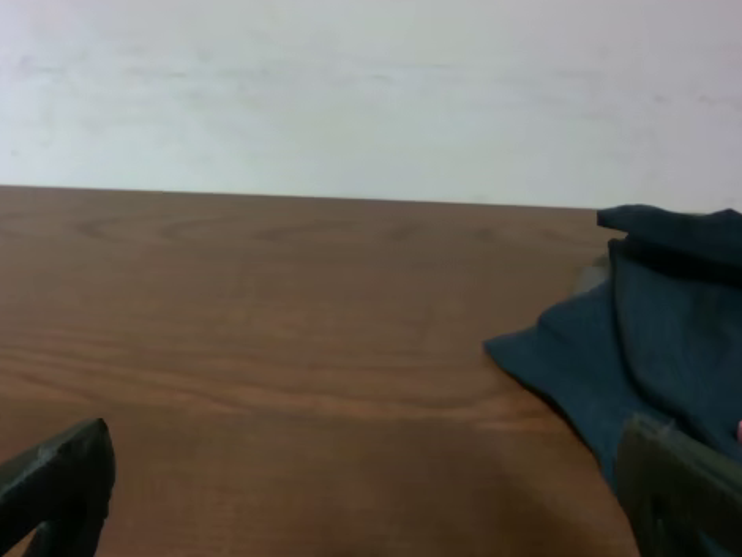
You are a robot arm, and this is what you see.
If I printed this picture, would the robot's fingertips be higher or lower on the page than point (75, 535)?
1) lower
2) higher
2)
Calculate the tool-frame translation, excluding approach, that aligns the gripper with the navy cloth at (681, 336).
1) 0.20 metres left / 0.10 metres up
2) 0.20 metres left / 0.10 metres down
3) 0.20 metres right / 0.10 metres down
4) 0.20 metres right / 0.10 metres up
3)
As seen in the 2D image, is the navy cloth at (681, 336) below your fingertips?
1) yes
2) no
2)
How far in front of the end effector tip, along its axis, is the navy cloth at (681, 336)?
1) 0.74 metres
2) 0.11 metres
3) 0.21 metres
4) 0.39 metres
3)
